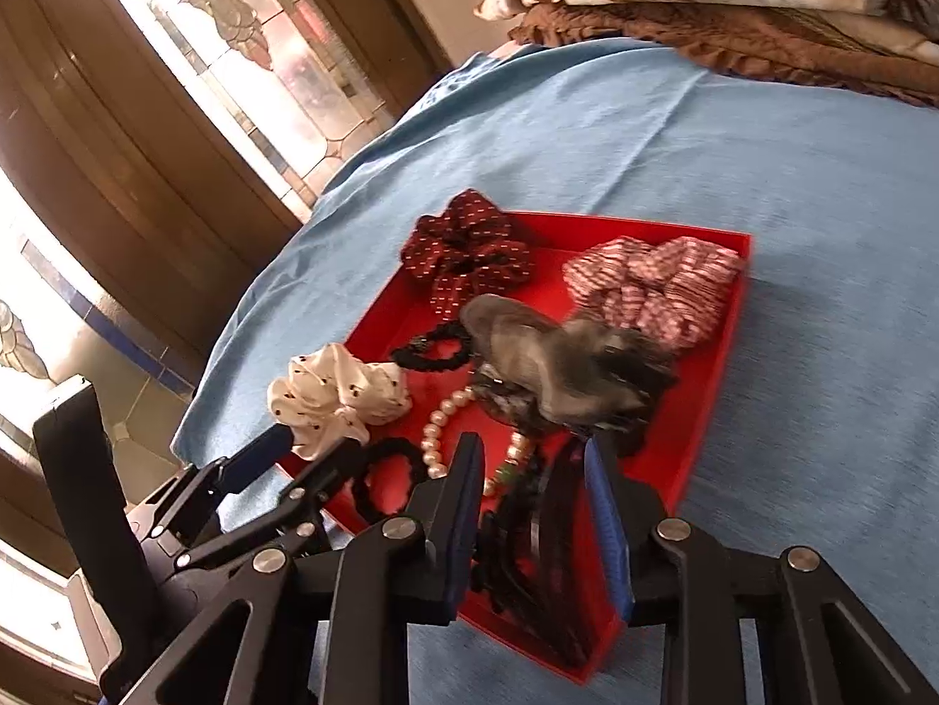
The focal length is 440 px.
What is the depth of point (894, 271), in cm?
19.7
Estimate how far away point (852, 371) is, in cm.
18.1
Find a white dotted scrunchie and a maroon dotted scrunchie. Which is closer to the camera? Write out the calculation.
White dotted scrunchie: at (338, 392), depth ≈ 24.2 cm
Maroon dotted scrunchie: at (469, 251), depth ≈ 30.4 cm
Comparison: 24.2 < 30.4
Closer to the camera: white dotted scrunchie
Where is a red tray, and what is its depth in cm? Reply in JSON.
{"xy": [678, 412], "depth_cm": 20.8}
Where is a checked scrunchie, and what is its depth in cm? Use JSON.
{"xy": [656, 283], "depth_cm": 22.2}
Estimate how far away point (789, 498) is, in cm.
16.4
